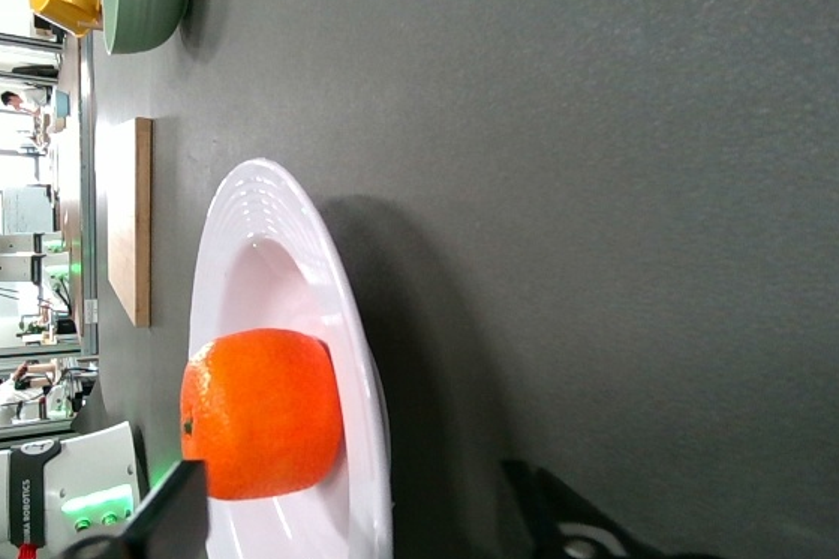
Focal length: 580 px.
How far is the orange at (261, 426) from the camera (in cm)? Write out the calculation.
True span ≈ 6.3 cm
Edge pixels: (252, 330), (269, 496)
Span in pixels = √((269 − 252)² + (496 − 330)²) = 167 px
Depth = focal length × true span / span in pixels = 580 × 6.3 / 167 = 21.9 cm
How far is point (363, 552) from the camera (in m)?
0.150
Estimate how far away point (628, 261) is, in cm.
12.3
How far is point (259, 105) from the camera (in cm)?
32.6
